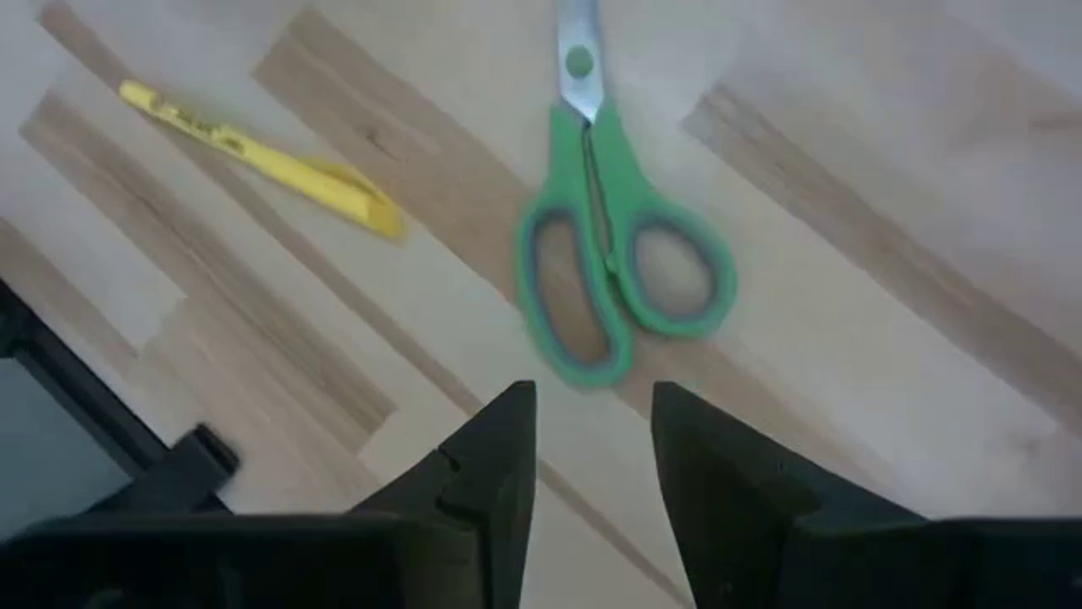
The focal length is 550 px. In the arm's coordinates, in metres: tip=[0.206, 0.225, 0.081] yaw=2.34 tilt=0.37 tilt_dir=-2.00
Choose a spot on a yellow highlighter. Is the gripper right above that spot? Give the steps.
Yellow highlighter: at (328, 183)
Where the gripper would land: (605, 353)
Offset right in the picture ≈ -0.107 m
Offset up in the picture ≈ 0.065 m
Picture right, in the arm's axes = (cos(yaw), sin(yaw)) = (cos(2.34), sin(2.34)) = (-0.696, 0.718)
Picture up, in the arm's axes = (-sin(yaw), cos(yaw)) = (-0.718, -0.696)
Move = offset right × picture right + offset up × picture up = -0.107 × (-0.696, 0.718) + 0.065 × (-0.718, -0.696) = (0.028, -0.122) m
Target = tip + move = (0.206, 0.225) + (0.028, -0.122) = (0.234, 0.103) m
Distance to move = √(0.028² + (-0.122)²) = 0.125 m
Lined up (within 0.02 m)? 0.125 ≥ 0.02, so no
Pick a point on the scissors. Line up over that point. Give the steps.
Scissors: at (592, 153)
Where the gripper would land: (605, 353)
Offset right in the picture ≈ -0.005 m
Offset up in the picture ≈ 0.073 m
Picture right, in the arm's axes = (cos(yaw), sin(yaw)) = (cos(2.34), sin(2.34)) = (-0.696, 0.718)
Picture up, in the arm's axes = (-sin(yaw), cos(yaw)) = (-0.718, -0.696)
Move = offset right × picture right + offset up × picture up = -0.005 × (-0.696, 0.718) + 0.073 × (-0.718, -0.696) = (-0.049, -0.054) m
Target = tip + move = (0.206, 0.225) + (-0.049, -0.054) = (0.157, 0.171) m
Distance to move = √((-0.049)² + (-0.054)²) = 0.073 m
Lined up already (within 0.02 m)? 0.073 ≥ 0.02, so no
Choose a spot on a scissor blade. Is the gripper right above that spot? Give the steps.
Scissor blade: at (572, 34)
Where the gripper would land: (605, 353)
Offset right in the picture ≈ -0.014 m
Offset up in the picture ≈ 0.121 m
Picture right, in the arm's axes = (cos(yaw), sin(yaw)) = (cos(2.34), sin(2.34)) = (-0.696, 0.718)
Picture up, in the arm's axes = (-sin(yaw), cos(yaw)) = (-0.718, -0.696)
Move = offset right × picture right + offset up × picture up = -0.014 × (-0.696, 0.718) + 0.121 × (-0.718, -0.696) = (-0.077, -0.094) m
Target = tip + move = (0.206, 0.225) + (-0.077, -0.094) = (0.129, 0.131) m
Distance to move = √((-0.077)² + (-0.094)²) = 0.122 m
Lined up (within 0.02 m)? 0.122 ≥ 0.02, so no
